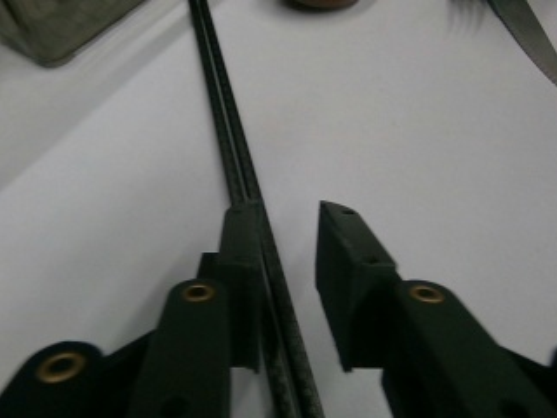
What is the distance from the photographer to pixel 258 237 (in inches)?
3.44

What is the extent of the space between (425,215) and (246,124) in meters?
0.085

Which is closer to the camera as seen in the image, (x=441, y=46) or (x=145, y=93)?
(x=145, y=93)

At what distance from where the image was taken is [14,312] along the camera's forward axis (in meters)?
0.119

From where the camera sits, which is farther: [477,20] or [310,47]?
[477,20]

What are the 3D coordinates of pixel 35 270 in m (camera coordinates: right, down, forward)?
(-0.085, 0.022, 0.126)

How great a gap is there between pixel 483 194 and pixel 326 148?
0.225 ft

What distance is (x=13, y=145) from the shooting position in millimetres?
149

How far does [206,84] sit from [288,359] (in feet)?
0.414

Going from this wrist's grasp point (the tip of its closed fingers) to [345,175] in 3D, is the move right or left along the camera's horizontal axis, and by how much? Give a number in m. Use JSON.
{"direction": "right", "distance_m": 0.025}

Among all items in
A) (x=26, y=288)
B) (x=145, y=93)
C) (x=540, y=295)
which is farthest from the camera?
(x=145, y=93)

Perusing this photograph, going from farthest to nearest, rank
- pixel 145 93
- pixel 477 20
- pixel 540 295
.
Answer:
pixel 477 20 → pixel 145 93 → pixel 540 295

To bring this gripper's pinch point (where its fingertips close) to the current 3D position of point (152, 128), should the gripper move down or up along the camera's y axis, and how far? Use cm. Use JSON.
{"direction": "up", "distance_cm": 4.3}

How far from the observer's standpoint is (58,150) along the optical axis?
15.0 cm

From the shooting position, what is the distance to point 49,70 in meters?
0.170

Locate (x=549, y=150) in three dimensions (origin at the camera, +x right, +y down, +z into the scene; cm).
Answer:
(12.4, -2.7, 18.1)

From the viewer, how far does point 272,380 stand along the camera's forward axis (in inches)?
4.60

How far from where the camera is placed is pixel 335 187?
6.20 inches

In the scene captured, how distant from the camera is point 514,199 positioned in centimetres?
16.5

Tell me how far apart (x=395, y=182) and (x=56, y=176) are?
0.138m

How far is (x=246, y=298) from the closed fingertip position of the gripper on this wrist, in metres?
0.041

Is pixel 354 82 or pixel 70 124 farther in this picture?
pixel 354 82

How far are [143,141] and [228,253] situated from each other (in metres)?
0.098

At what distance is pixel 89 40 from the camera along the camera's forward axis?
0.181 meters

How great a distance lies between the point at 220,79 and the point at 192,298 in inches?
5.34

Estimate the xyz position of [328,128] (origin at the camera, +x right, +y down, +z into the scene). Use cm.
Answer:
(2.2, -3.7, 17.2)

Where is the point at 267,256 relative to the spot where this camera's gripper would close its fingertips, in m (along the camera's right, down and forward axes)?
(-0.007, 0.010, 0.023)
